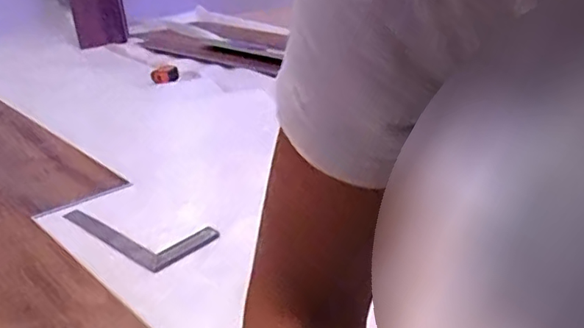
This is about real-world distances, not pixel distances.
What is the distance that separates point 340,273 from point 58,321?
1.560 feet

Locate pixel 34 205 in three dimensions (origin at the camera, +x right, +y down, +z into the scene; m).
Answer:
(-0.426, 0.069, 0.925)

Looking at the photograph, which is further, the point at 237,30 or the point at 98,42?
the point at 237,30

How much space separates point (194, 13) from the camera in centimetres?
224.8

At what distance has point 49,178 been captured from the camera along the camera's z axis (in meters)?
0.99

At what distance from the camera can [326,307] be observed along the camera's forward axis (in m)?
0.35

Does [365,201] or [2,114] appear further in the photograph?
[2,114]

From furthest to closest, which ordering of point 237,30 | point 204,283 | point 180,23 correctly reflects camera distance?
point 237,30
point 180,23
point 204,283

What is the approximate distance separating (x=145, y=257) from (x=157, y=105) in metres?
0.66

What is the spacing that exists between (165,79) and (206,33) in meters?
0.82

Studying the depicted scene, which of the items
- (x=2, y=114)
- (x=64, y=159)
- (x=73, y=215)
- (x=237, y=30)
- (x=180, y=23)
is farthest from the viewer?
(x=237, y=30)

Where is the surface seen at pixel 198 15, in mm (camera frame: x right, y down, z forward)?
(-379, -602, 2255)

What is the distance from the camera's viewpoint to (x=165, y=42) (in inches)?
81.85

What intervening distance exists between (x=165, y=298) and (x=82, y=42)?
129.8 centimetres

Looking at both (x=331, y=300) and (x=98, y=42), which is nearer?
(x=331, y=300)

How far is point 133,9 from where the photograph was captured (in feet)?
6.44

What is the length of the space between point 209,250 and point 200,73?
2.772ft

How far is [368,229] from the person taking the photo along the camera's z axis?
0.36 meters

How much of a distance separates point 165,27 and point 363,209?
75.05 inches

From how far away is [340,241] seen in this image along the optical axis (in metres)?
0.35

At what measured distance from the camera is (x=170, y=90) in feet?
4.79

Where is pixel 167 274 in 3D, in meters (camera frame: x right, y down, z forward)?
(-0.174, 0.155, 0.779)

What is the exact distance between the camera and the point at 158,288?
29.65 inches
